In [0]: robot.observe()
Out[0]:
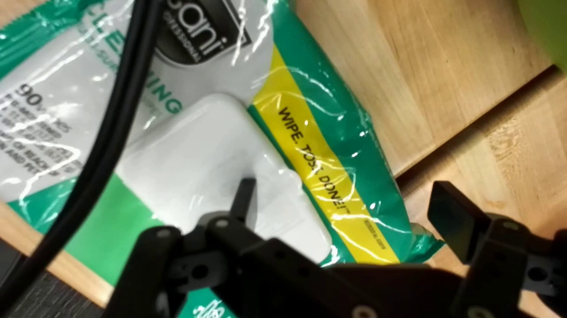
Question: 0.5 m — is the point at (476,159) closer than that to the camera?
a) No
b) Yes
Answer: b

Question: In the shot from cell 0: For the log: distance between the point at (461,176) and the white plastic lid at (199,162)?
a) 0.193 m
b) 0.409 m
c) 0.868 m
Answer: a

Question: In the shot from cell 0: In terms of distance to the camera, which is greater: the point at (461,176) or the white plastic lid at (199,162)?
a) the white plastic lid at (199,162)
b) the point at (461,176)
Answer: b

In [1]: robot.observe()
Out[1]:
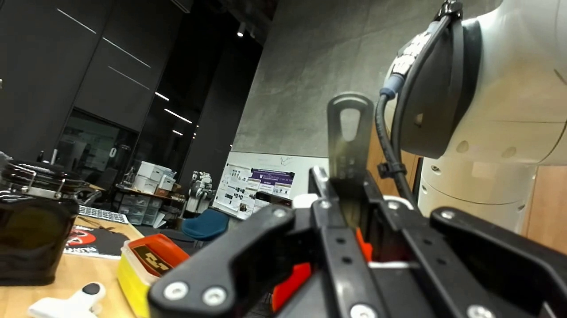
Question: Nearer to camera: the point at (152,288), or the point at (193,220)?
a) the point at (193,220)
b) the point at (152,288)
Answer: b

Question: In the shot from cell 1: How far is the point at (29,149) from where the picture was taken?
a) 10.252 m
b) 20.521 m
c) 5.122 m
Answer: c

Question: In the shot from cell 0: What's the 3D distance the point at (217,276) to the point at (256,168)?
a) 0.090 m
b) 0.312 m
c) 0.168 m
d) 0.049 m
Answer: d

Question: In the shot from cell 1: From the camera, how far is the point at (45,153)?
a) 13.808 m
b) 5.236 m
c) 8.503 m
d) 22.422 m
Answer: b

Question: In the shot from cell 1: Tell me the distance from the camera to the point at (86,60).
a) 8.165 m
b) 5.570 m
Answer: b

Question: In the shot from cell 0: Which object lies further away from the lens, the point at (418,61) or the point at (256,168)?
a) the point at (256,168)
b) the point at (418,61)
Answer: b

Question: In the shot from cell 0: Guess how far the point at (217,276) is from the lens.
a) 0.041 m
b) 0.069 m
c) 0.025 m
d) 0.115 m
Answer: d

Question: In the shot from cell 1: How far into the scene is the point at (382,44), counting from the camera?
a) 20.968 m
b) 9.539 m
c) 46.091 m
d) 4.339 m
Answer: d

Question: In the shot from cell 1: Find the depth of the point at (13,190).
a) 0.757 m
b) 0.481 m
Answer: b

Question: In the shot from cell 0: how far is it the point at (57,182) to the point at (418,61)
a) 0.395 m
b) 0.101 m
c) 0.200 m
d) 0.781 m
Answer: c

